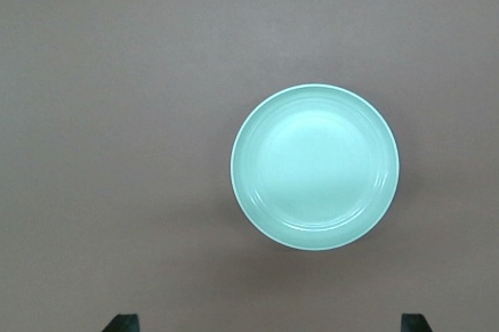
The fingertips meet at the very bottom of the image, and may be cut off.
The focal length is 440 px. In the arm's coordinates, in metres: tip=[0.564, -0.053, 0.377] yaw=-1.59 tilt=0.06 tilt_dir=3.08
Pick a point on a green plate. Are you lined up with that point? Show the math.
Green plate: pixel (314, 168)
Spot straight below the gripper: (291, 162)
Error right in the picture ≈ 0.027 m
Error up in the picture ≈ -0.007 m
Picture right, in the arm's axes = (cos(yaw), sin(yaw)) = (cos(-1.59), sin(-1.59)) = (-0.019, -1.000)
Picture up, in the arm's axes = (-sin(yaw), cos(yaw)) = (1.000, -0.019)
Move = error right × picture right + error up × picture up = 0.027 × (-0.019, -1.000) + (-0.007) × (1.000, -0.019) = (-0.008, -0.027) m
Goal = tip + move = (0.564, -0.053) + (-0.008, -0.027) = (0.556, -0.080) m
Length of the move = √((-0.008)² + (-0.027)²) = 0.028 m
Lined up (within 0.02 m)? 0.028 ≥ 0.02, so no
